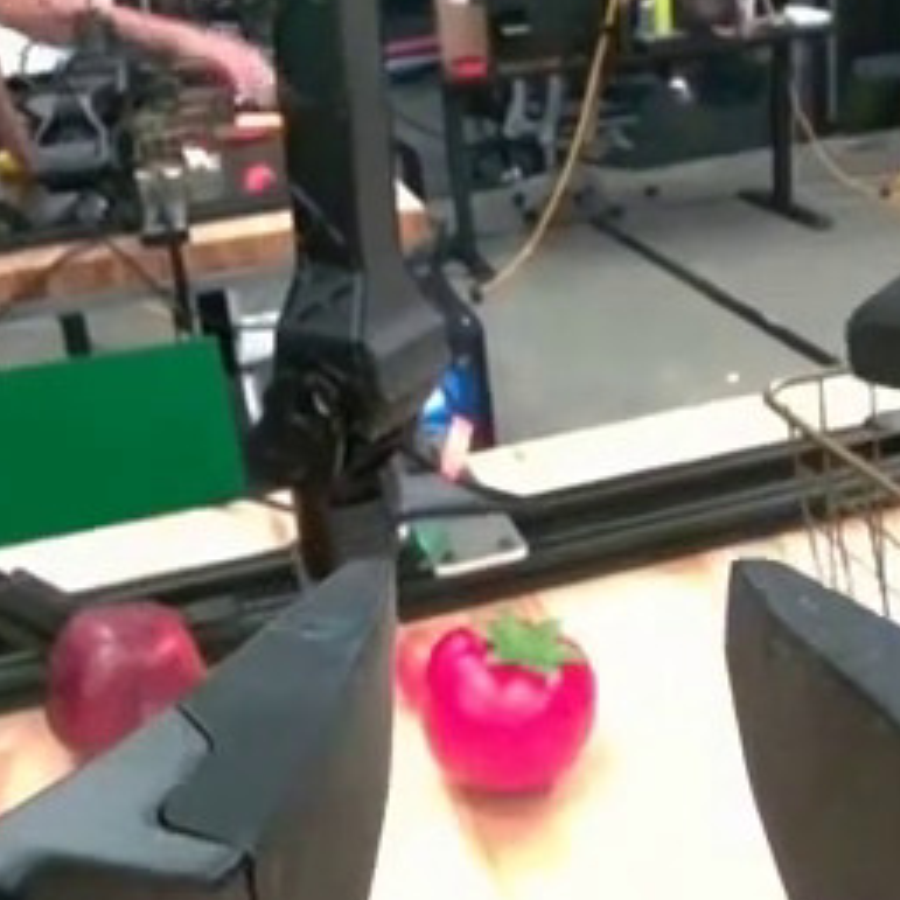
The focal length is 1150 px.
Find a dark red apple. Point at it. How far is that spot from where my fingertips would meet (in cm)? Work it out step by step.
Where the fingertips would meet: pixel (589, 620), depth: about 10.9 cm
Dark red apple: pixel (124, 656), depth: about 47.6 cm
Ahead = object depth - fingertip depth = 47.6 - 10.9 = 36.7 cm
Right of the fingertips: about -15.8 cm
Down from the fingertips: about 7.8 cm
Distance = sqrt(ahead^2 + right^2 + down^2) = sqrt(36.7^2 + (-15.8)^2 + 7.8^2) = 40.7 cm
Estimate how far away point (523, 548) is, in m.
0.59
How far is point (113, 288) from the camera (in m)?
1.48
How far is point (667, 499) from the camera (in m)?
0.64
